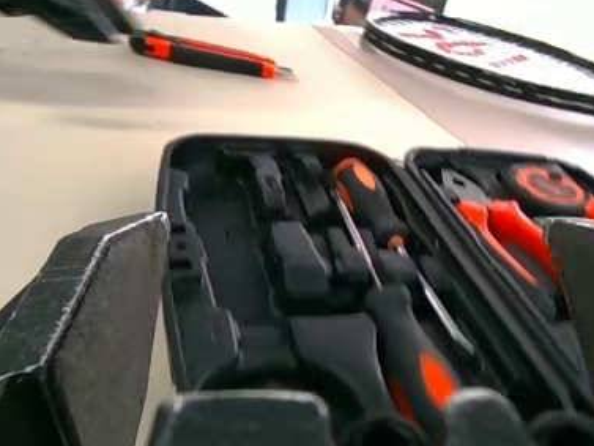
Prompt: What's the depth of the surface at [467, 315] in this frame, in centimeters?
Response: 26.2 cm.

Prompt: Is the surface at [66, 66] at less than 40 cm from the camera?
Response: No.

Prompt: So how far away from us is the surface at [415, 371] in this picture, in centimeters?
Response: 22.4 cm.

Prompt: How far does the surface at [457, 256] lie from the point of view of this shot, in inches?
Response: 11.5 in.

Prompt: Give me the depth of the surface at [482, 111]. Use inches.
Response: 22.5 in.

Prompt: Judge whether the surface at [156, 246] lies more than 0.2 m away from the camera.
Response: No.

